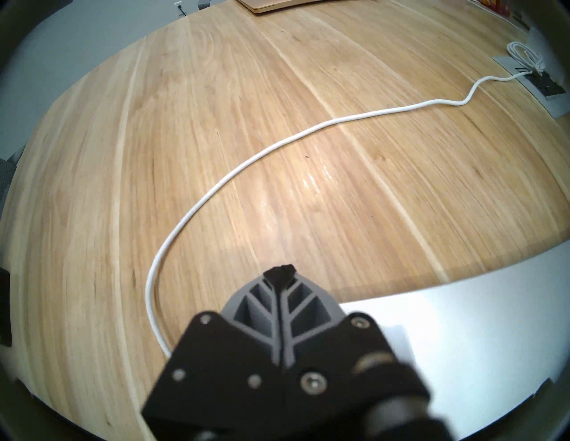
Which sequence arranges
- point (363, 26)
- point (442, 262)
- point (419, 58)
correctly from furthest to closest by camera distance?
1. point (363, 26)
2. point (419, 58)
3. point (442, 262)

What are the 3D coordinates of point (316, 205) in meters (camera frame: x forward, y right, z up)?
(0.142, 0.022, 0.009)

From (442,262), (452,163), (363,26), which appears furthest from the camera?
(363,26)

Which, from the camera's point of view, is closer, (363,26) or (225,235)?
(225,235)

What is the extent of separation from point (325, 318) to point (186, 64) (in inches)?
13.25

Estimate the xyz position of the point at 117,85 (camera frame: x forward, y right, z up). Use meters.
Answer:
(0.281, -0.258, 0.208)

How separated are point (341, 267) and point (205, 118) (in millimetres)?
180

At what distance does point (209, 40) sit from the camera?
0.286 m

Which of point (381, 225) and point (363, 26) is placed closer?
point (381, 225)

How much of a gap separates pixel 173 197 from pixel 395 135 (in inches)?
6.97

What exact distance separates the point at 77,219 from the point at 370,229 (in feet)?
0.821

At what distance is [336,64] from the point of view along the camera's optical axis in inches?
8.21

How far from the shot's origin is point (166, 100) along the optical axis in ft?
0.738

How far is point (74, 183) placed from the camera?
0.196m

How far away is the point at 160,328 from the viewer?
4.81 inches

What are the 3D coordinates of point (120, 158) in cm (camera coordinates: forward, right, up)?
(19.6, -16.3, 6.0)

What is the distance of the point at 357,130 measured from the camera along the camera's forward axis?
0.165 meters

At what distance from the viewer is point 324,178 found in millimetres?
150

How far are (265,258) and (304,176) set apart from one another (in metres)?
0.064

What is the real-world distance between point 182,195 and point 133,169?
7.1cm

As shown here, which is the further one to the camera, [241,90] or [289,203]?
[241,90]

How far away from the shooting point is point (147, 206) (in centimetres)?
16.3

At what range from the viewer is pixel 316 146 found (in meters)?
0.163
